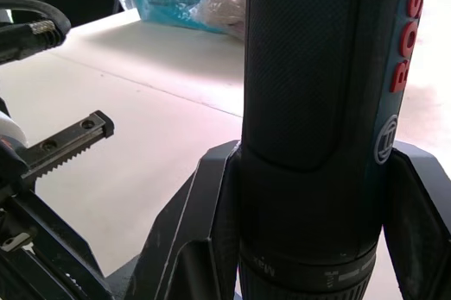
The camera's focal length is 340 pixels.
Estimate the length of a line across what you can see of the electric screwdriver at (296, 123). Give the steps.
Real span ≈ 3.2 cm
Opposite edges: (243, 122), (395, 127)
Apparent span = √((395 − 243)² + (127 − 122)²) = 152 px
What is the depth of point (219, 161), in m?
0.078
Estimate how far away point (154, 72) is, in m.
0.445
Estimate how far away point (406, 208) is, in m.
0.071
